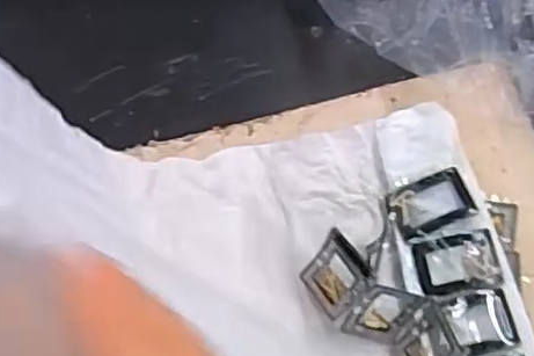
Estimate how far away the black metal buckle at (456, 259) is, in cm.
33.8
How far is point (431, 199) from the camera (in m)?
0.348
